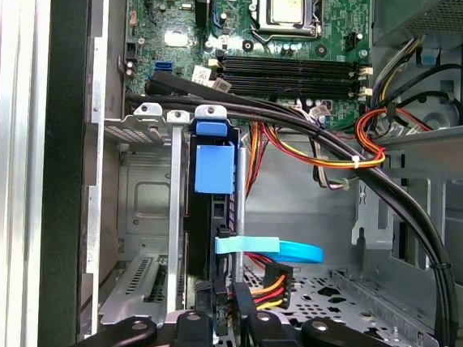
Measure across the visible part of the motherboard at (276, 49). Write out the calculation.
True size ~ 24.3 cm
Endpoints: (126, 49), (368, 49)
Size in pixels = 368 - 126 = 242 px
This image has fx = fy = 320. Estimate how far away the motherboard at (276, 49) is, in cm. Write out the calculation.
Depth = focal length * true size / size in pixels = 320 * 24.3 / 242 = 32.1 cm
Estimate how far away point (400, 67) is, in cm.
32.2
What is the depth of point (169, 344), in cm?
9.9
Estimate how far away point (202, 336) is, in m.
0.096
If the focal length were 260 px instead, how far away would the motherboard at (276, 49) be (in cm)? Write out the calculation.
Depth = focal length * true size / size in pixels = 260 * 24.3 / 242 = 26.1 cm
